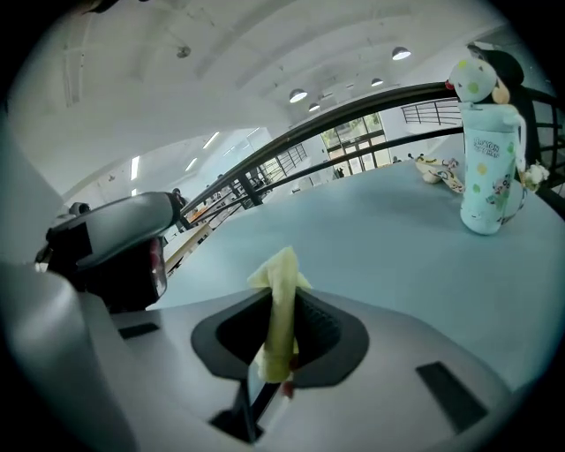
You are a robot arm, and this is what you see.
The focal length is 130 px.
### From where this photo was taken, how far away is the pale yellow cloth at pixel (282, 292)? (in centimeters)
Looks like 8.7cm.

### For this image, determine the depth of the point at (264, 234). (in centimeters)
It's 39.2cm away.

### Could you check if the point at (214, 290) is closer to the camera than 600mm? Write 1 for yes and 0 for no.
1

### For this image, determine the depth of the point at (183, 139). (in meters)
Around 1.870m.

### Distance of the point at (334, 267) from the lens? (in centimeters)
Somewhere near 19.1cm.

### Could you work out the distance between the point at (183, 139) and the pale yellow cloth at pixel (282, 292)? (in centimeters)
My estimate is 299.4cm.

